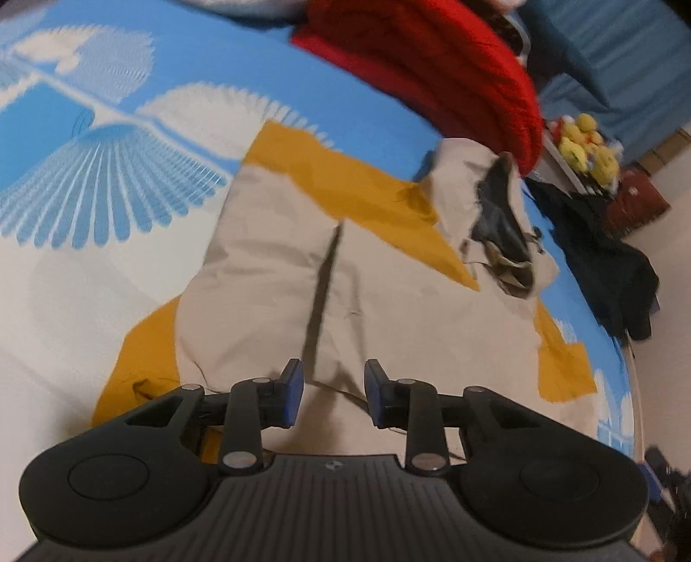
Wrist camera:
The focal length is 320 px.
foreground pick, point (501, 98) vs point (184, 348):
Point (184, 348).
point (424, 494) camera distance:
49mm.
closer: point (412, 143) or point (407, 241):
Point (407, 241).
